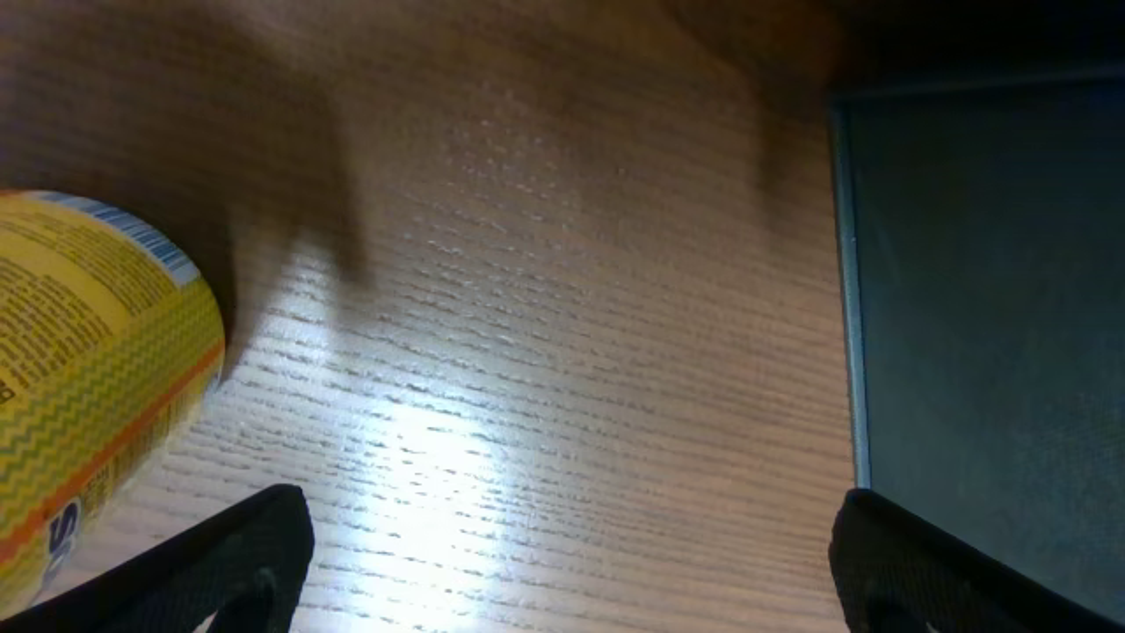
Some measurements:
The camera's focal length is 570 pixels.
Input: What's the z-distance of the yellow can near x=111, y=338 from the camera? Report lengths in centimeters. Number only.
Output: 8
